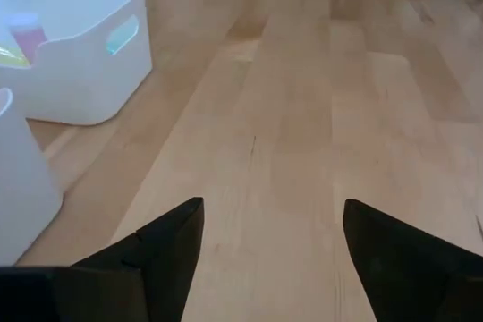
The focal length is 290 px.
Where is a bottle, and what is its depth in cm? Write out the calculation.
Location: (26, 29)
Endpoints: (17, 42), (42, 27)
Span in pixels = sqrt((42 - 17)^2 + (42 - 27)^2) = 29 px
Physical span: about 2.4 cm
Depth = focal length * physical span / span in pixels = 290 * 2.4 / 29 = 24.0 cm
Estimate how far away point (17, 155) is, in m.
0.168
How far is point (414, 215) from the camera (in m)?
0.198
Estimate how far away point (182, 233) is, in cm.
8.1
